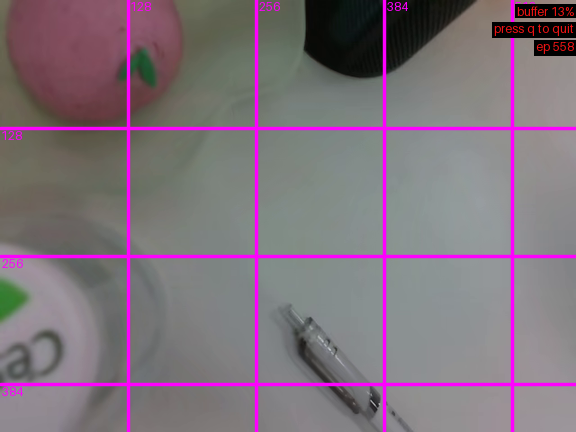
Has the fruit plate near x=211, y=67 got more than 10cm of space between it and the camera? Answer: yes
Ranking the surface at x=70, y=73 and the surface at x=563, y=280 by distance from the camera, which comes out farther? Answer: the surface at x=563, y=280
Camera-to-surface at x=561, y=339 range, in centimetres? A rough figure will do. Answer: approx. 30cm
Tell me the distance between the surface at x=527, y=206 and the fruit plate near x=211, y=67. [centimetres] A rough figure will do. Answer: approx. 19cm
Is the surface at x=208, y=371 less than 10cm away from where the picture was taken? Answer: no
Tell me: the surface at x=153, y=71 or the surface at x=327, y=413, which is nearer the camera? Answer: the surface at x=153, y=71
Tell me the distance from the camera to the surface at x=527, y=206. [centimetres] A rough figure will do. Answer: approx. 31cm
